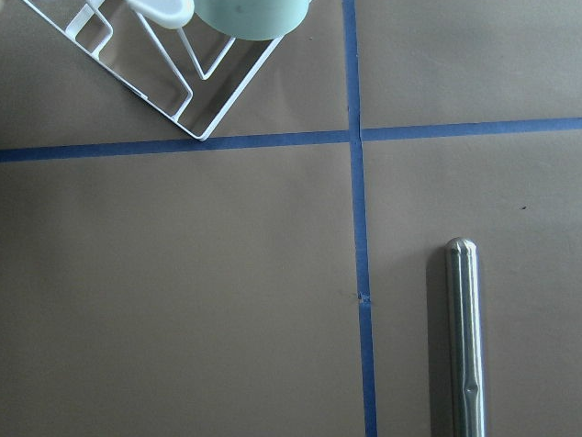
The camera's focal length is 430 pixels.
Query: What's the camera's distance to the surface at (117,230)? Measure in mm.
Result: roughly 343mm
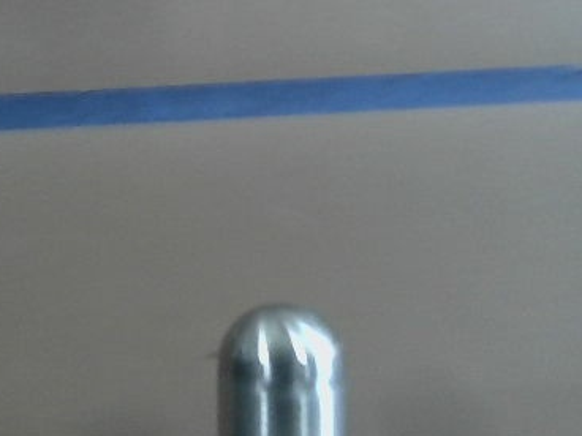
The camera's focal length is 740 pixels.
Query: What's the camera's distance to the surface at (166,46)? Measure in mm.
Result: roughly 195mm
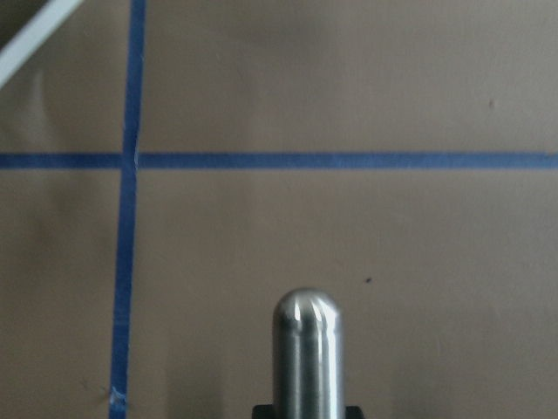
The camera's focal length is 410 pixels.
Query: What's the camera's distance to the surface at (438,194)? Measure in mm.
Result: roughly 224mm
